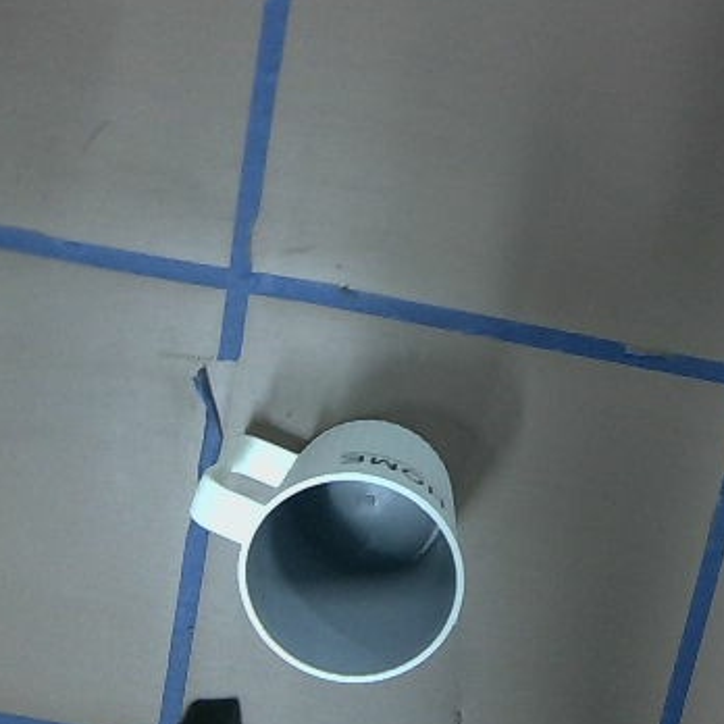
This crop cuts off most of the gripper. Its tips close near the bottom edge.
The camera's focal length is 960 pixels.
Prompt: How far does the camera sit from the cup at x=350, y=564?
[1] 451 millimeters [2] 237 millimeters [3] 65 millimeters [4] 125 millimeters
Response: 1

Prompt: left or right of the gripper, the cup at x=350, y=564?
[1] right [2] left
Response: 2

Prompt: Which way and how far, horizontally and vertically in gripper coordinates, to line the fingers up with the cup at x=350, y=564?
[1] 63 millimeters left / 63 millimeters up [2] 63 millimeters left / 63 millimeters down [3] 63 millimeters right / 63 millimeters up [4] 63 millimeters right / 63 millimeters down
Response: 2

